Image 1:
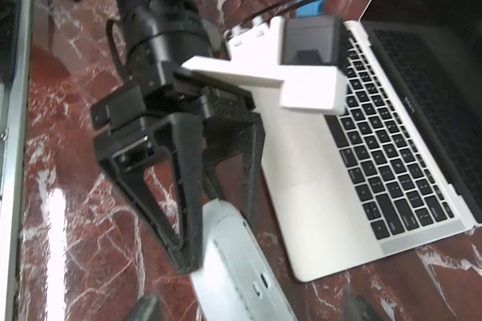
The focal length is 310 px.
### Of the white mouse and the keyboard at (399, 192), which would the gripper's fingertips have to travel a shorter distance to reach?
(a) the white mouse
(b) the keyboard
(a)

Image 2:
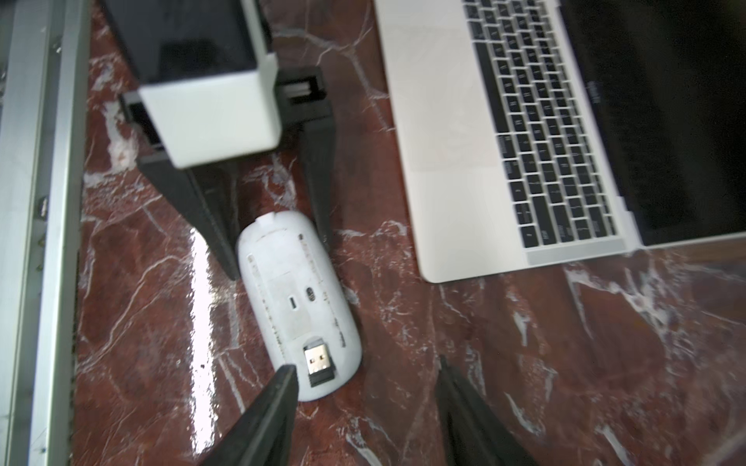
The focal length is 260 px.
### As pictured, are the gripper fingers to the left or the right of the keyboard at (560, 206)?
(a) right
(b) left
(b)

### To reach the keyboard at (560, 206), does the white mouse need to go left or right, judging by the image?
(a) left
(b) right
(b)

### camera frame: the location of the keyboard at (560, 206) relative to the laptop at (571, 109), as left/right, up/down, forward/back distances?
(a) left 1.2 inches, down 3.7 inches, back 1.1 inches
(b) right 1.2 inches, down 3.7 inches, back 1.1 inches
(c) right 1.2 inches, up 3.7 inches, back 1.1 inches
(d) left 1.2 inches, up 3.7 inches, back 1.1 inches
(a)

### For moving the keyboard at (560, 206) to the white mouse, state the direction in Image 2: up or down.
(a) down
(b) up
(a)

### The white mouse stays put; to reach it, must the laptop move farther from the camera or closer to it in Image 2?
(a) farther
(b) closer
(b)

